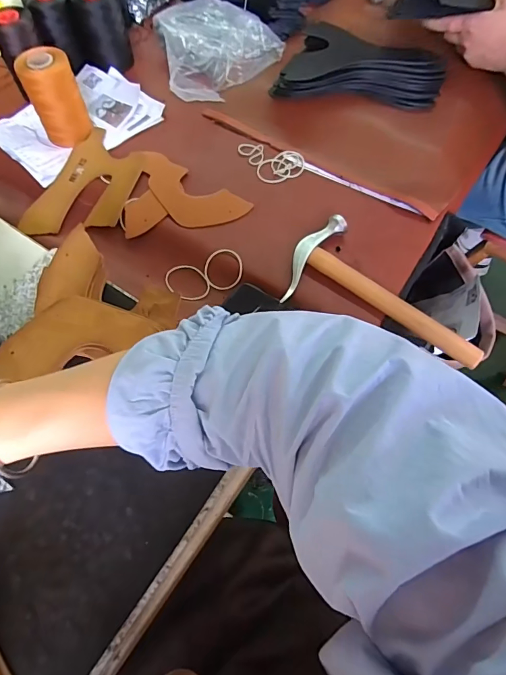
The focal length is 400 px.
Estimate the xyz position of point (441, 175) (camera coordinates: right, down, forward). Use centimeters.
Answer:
(25.2, -21.7, 53.7)

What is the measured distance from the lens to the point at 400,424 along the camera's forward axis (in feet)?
0.57

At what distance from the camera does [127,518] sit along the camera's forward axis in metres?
0.32

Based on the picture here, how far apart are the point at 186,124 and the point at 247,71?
13.3 cm

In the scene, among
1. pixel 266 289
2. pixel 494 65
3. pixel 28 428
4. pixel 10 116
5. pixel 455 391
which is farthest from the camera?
pixel 10 116

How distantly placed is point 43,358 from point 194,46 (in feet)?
1.67

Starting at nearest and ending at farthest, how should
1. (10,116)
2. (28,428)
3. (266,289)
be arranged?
(28,428)
(266,289)
(10,116)

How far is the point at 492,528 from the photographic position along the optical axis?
136 mm

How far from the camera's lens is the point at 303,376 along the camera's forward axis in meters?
0.20

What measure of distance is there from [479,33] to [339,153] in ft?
0.76

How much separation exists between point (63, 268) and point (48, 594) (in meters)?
0.28

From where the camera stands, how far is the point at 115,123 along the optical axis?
610mm

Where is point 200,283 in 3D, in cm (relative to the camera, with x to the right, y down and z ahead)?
(-6.8, -6.9, 51.7)

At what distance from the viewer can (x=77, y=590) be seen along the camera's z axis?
29.8cm

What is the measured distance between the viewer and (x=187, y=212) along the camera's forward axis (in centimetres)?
53.5

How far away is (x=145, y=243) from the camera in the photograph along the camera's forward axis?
1.755 ft

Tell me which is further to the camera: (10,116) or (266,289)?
(10,116)

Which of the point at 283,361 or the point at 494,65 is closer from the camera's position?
the point at 283,361

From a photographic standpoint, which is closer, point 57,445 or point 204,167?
point 57,445

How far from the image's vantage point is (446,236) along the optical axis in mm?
538

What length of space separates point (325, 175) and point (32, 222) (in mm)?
402

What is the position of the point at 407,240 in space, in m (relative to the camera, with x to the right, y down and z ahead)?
(0.193, -0.121, 0.503)

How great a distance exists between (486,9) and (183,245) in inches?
19.77
